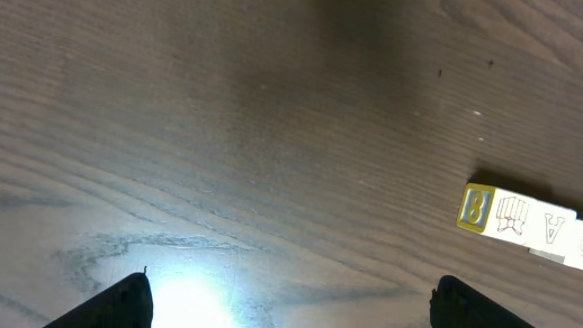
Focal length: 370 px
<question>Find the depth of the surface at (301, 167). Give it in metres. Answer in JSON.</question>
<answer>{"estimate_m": 0.23}</answer>
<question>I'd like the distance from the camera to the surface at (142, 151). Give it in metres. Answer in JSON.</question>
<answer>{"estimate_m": 0.21}</answer>
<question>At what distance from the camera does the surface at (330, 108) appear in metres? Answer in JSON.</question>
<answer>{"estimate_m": 0.23}</answer>
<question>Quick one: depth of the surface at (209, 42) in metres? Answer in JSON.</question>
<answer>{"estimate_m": 0.22}</answer>
